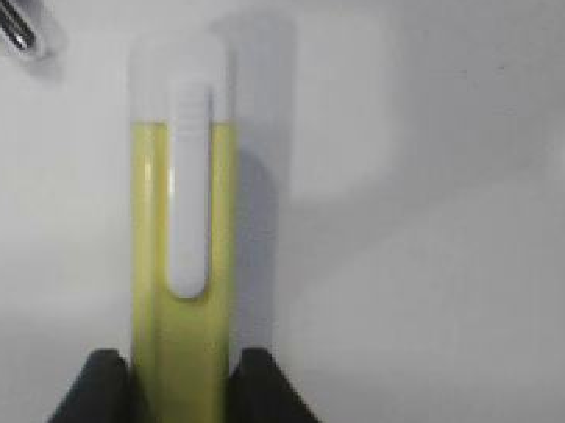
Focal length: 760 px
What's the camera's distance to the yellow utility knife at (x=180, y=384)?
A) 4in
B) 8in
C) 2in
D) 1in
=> A
